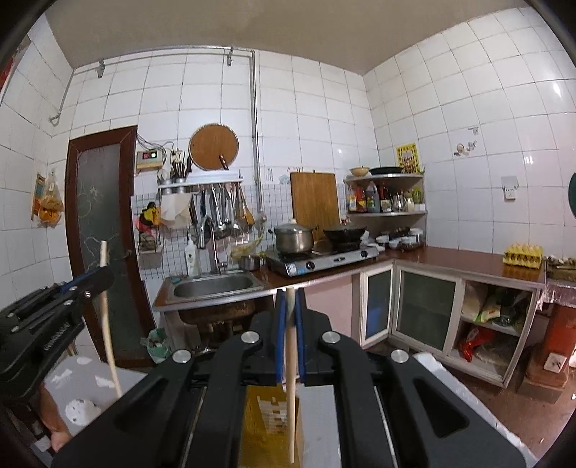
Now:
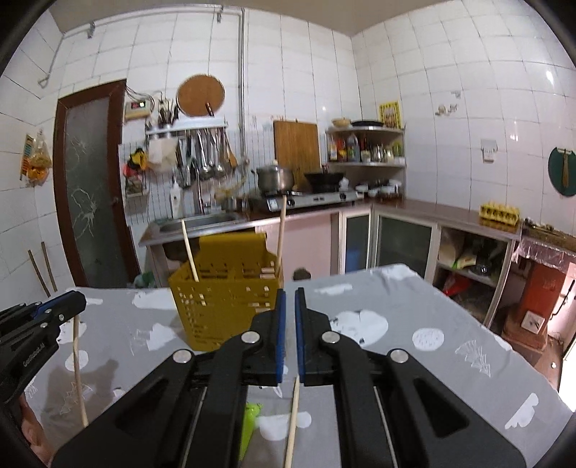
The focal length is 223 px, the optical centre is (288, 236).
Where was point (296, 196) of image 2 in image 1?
[316, 257]
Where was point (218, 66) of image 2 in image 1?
[231, 114]
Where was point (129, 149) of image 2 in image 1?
[141, 202]
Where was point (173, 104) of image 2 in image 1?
[185, 155]
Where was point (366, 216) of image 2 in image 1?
[388, 272]
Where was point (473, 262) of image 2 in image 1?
[498, 313]
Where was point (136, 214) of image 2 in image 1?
[150, 269]
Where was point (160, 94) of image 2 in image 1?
[172, 145]
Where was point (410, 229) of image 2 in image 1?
[433, 284]
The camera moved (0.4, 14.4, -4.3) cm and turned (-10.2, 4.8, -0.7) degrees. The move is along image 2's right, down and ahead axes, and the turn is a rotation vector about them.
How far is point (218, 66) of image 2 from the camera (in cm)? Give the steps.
In image 1: (231, 114)
Lens distortion: too large to triangulate
Estimated depth ~ 130.0 cm
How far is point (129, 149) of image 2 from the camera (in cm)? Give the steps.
In image 1: (141, 202)
Lens distortion: too large to triangulate
Estimated depth ~ 116.9 cm
